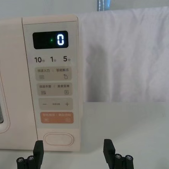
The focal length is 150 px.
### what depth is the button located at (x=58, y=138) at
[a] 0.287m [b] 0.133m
a

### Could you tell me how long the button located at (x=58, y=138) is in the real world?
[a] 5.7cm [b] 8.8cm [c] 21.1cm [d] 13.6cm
a

